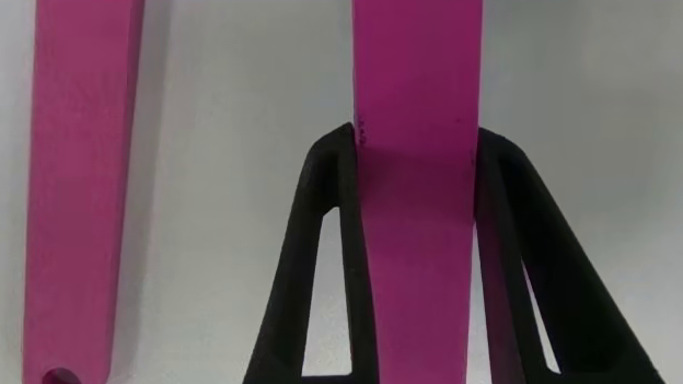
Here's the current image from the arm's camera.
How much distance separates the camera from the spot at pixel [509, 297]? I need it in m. 0.091 meters
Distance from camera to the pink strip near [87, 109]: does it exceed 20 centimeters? no
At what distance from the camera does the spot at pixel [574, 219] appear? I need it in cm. 15.2 centimeters
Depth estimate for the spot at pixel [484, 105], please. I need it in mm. 144 millimeters
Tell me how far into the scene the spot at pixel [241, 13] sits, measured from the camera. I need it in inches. 5.5 inches
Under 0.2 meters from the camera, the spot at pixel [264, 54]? yes
